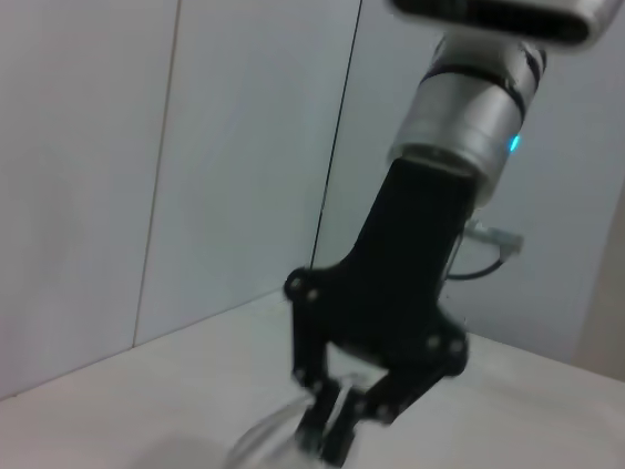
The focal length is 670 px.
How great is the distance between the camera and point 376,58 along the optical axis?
0.953m

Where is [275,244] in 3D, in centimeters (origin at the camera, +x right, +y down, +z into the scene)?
(-5.0, 1.3, 89.9)

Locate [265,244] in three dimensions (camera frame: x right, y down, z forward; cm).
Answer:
(-6.1, 1.3, 87.2)

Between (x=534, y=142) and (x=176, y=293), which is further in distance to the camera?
(x=534, y=142)

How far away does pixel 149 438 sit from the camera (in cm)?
52.9

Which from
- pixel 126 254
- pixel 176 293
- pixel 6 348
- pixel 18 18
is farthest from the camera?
pixel 176 293

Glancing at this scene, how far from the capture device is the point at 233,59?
697 mm

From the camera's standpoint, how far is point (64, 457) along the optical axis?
19.11 inches

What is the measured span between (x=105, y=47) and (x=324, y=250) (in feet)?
1.778

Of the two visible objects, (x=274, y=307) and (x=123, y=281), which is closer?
(x=123, y=281)

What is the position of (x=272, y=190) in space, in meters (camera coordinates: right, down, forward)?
(-0.051, -0.056, 0.850)

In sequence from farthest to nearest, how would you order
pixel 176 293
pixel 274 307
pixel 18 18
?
1. pixel 274 307
2. pixel 176 293
3. pixel 18 18

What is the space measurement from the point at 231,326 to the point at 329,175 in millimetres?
313

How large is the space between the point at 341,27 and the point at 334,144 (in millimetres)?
167

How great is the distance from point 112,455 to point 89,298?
151mm

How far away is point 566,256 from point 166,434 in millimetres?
590

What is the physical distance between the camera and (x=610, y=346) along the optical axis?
1.134 meters

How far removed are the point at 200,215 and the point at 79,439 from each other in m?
0.274

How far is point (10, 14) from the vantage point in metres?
0.449

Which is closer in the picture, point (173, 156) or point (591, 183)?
point (173, 156)

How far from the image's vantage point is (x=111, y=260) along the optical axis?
608 mm

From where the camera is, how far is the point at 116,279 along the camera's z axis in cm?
62.2

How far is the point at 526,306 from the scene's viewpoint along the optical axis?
3.020 feet
